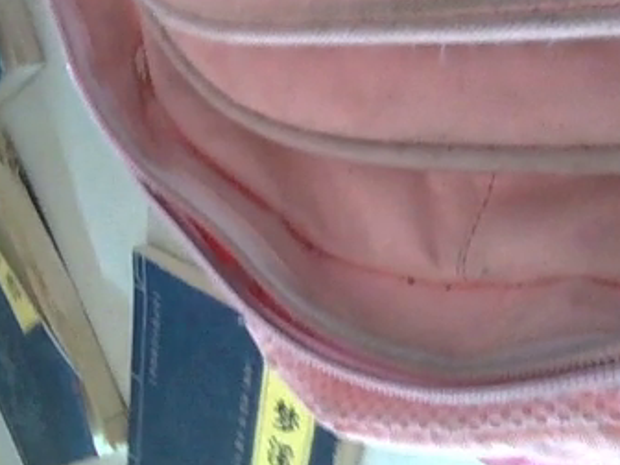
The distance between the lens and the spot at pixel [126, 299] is 35.5 centimetres.
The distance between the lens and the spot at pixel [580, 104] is 14.1 centimetres.
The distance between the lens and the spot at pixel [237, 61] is 19.4 centimetres.
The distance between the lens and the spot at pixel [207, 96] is 20.5 centimetres.
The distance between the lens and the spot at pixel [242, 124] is 20.3 centimetres.
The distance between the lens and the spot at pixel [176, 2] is 19.3 centimetres.
